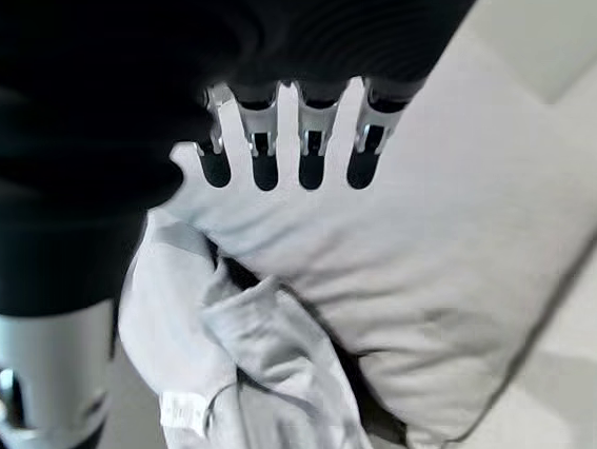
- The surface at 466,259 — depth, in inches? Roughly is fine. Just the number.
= 12
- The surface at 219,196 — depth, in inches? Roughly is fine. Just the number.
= 14
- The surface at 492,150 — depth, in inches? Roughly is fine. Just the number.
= 13
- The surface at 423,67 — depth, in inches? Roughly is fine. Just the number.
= 3
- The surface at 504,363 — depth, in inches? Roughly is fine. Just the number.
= 12
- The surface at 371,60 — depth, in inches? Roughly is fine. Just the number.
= 3
